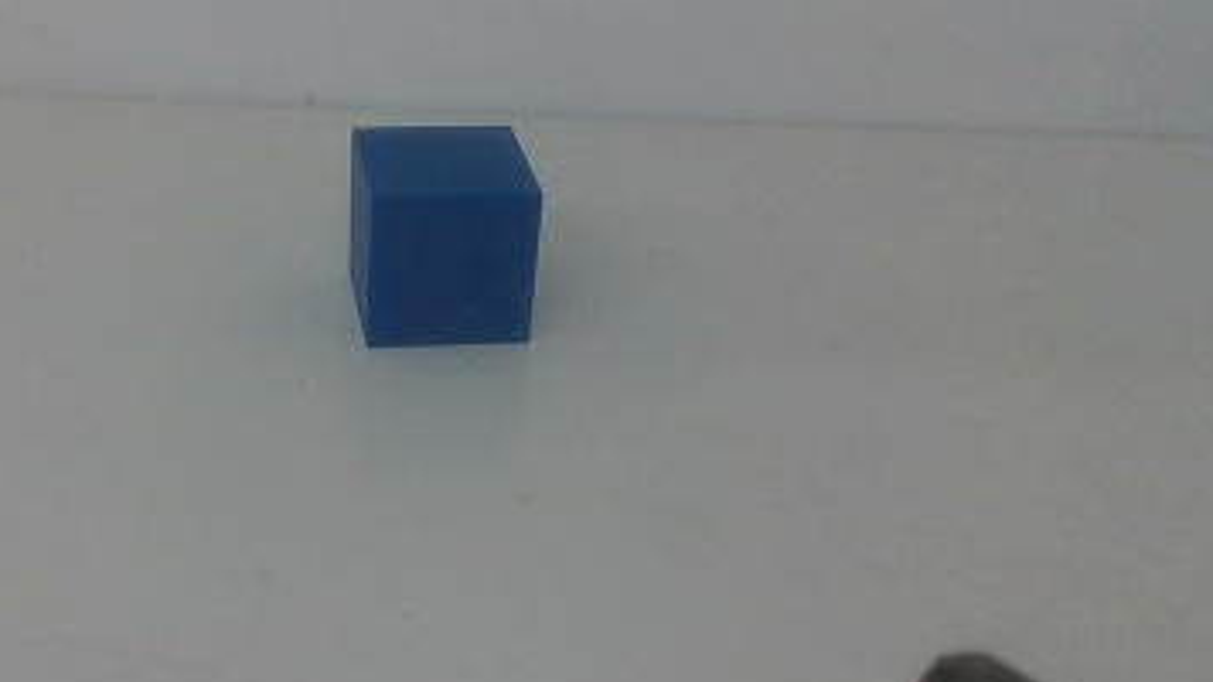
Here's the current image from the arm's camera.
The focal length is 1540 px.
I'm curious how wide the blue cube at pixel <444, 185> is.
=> 0.054 m
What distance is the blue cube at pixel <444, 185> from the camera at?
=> 0.447 m
